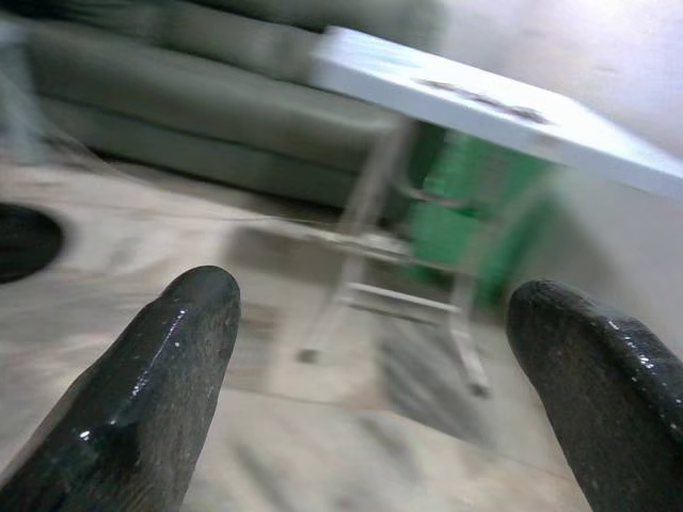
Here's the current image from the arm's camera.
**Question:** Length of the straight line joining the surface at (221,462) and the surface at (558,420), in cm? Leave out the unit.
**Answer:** 91.1

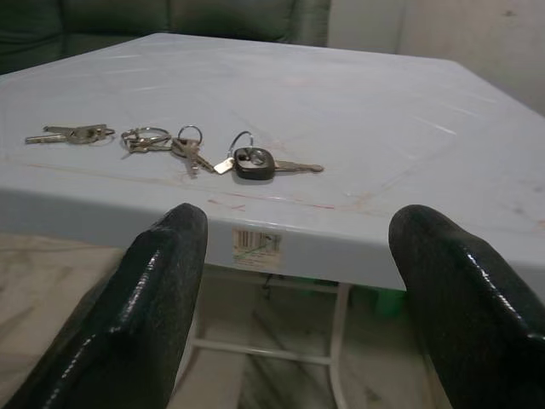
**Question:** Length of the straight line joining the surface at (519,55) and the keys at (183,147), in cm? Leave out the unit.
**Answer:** 87.1

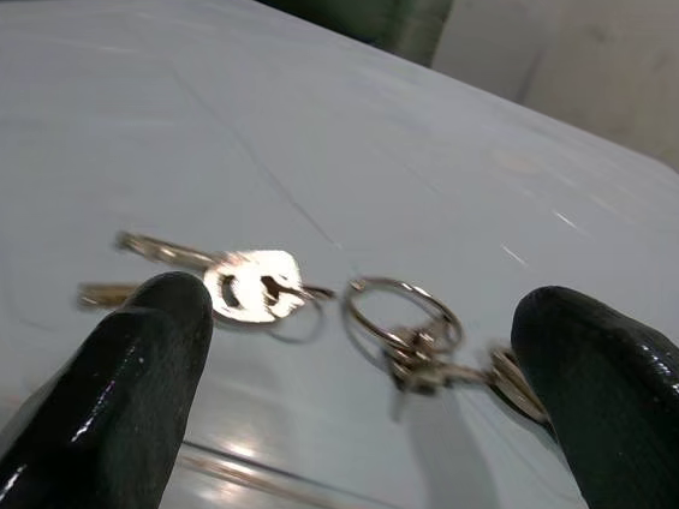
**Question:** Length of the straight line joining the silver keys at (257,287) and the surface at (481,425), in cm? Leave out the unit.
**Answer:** 8.1

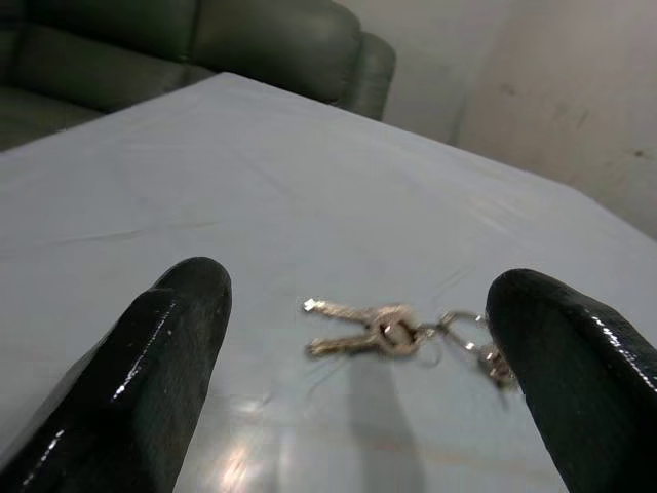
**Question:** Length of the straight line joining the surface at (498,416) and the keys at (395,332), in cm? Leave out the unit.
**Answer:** 5.5

